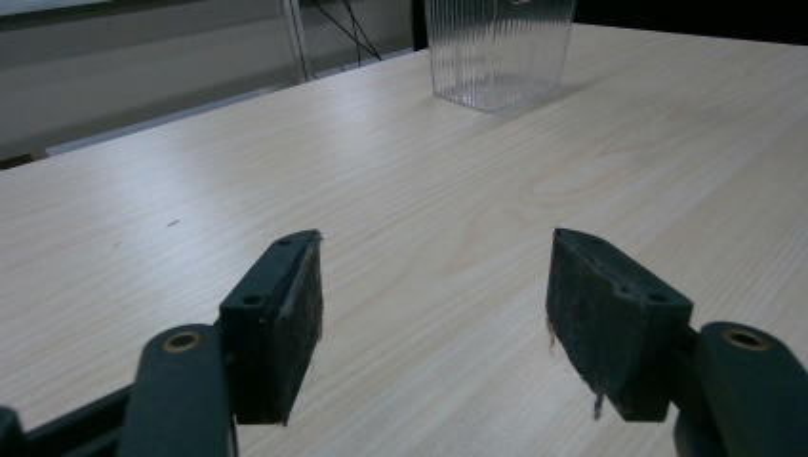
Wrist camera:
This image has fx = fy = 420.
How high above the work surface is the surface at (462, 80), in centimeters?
Measured up from the work surface, the surface at (462, 80) is at 2.4 cm.
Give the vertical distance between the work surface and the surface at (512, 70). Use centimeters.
The surface at (512, 70) is 3.2 cm above the work surface.
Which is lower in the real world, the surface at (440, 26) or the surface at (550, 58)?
The one that's lower is the surface at (550, 58).
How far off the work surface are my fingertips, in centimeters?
To bring its tips level with the work surface, the hand must descend 6.4 cm.
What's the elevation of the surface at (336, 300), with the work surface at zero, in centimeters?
Measured up from the work surface, the surface at (336, 300) is at 0.0 cm.
